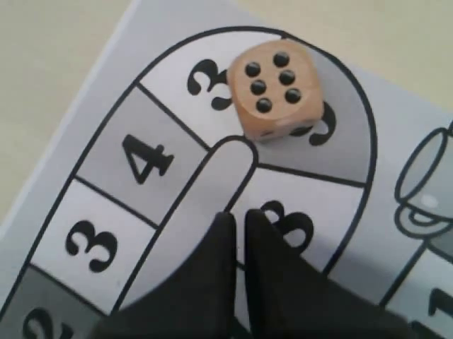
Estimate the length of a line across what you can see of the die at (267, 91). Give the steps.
True size ≈ 2.9 cm
Opposite edges: (233, 103), (316, 74)
Apparent size = √((316 - 233)² + (103 - 74)²) = 88 px
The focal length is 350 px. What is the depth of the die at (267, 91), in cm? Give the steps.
Distance = focal length × true size / apparent size = 350 × 2.9 / 88 = 11.5 cm
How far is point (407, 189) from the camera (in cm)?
13.6
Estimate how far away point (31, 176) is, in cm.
16.2
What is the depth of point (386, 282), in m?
0.135
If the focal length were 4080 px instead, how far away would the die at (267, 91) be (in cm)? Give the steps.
Distance = focal length × true size / apparent size = 4080 × 2.9 / 88 = 134.5 cm
